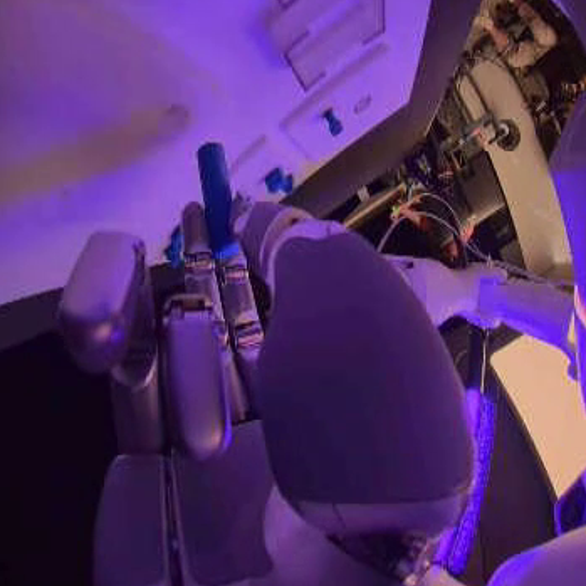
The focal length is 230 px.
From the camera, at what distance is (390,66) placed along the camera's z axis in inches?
6.86

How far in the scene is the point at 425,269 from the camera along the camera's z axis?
37.7cm

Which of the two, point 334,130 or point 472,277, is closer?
point 334,130

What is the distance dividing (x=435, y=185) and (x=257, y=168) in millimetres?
600

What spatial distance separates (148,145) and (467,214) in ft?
5.186

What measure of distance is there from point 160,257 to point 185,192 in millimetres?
119

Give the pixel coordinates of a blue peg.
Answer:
(215, 197)

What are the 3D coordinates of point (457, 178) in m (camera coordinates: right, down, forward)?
(1.020, -0.555, 1.117)

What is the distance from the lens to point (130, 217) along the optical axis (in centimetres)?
16.3

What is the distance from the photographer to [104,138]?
0.090 meters

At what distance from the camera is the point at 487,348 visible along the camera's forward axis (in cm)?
48.0

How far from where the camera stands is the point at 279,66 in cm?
12.3

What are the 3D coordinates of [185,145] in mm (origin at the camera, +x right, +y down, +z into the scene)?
(-78, -86, 139)

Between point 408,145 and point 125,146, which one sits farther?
point 408,145

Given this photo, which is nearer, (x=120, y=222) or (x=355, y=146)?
(x=120, y=222)

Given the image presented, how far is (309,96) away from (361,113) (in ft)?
0.339

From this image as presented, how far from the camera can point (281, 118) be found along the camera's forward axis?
17.5cm

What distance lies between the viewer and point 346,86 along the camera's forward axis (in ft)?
0.562
